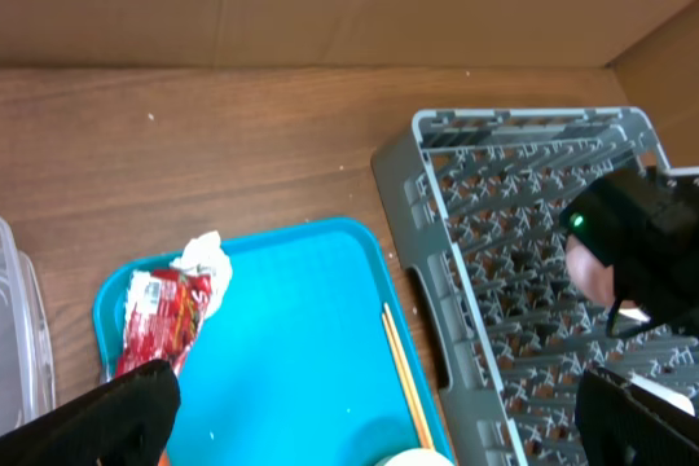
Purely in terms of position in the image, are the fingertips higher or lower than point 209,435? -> In the image, the fingertips appear higher than point 209,435.
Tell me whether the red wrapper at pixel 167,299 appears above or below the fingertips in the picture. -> The red wrapper at pixel 167,299 appears above the fingertips in the picture.
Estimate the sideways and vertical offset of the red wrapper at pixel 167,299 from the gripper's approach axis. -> You'd move 19.6 cm left and 15.5 cm down.
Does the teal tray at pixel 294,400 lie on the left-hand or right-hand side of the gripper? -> Left.
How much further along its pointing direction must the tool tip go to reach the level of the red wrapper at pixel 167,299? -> Approximately 25.3 cm.
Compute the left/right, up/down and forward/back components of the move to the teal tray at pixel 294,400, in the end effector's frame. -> Move the gripper 8.7 cm left, 27.8 cm down and 24.7 cm forward.
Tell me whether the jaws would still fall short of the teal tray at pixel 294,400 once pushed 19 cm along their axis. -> Yes
